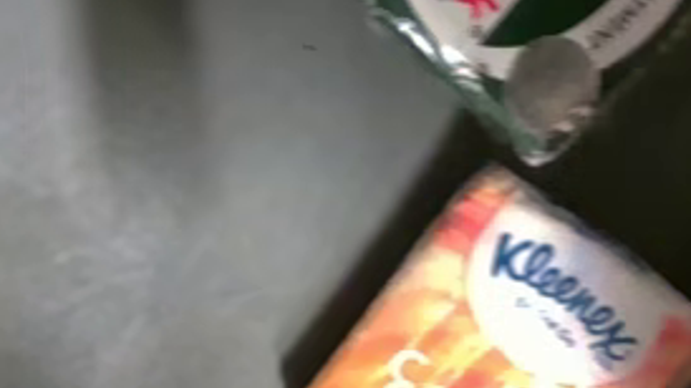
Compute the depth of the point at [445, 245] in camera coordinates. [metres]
0.151

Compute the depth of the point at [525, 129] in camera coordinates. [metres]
0.147

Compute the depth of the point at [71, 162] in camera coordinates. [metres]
0.156

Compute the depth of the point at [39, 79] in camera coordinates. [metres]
0.150

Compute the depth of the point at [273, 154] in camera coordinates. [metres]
0.161

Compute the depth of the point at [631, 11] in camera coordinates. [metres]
0.144

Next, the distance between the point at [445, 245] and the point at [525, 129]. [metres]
0.026

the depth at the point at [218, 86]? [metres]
0.156

